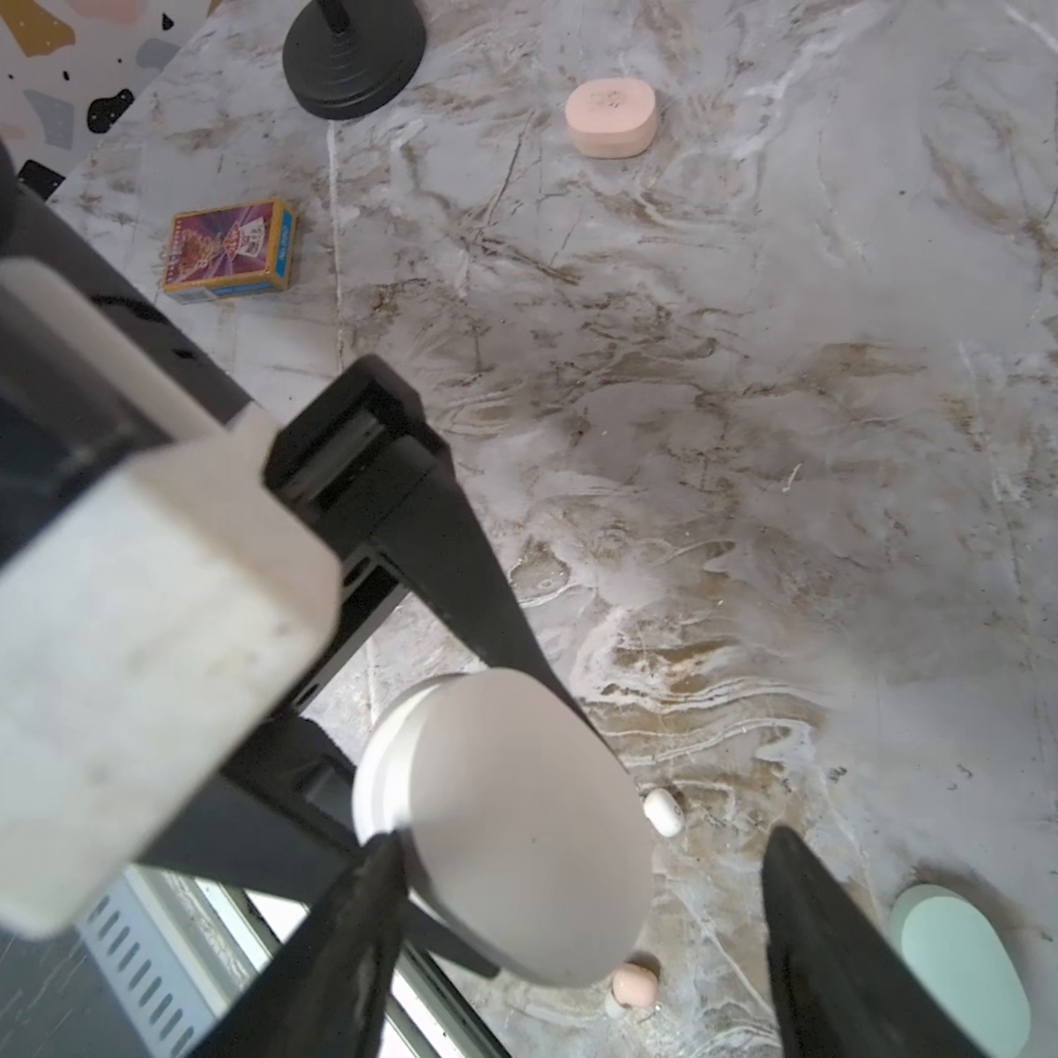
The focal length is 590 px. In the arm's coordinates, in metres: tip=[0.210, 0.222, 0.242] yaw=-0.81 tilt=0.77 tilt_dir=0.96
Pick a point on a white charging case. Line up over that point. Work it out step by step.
White charging case: pixel (521, 825)
Going straight down, the gripper lands at: (605, 829)
Offset right in the image ~ -0.014 m
Offset up in the image ~ 0.003 m
Image right, in the arm's axes = (cos(yaw), sin(yaw)) = (cos(-0.81), sin(-0.81)) = (0.689, -0.724)
Image up, in the arm's axes = (-sin(yaw), cos(yaw)) = (0.724, 0.689)
Move = offset right * image right + offset up * image up = -0.014 * (0.689, -0.724) + 0.003 * (0.724, 0.689) = (-0.007, 0.012) m
Target = tip + move = (0.210, 0.222) + (-0.007, 0.012) = (0.203, 0.234) m
Distance to move = sqrt((-0.007)**2 + 0.012**2) = 0.014 m
Lined up to begin with (within 0.02 m)? 0.014 < 0.02, so yes
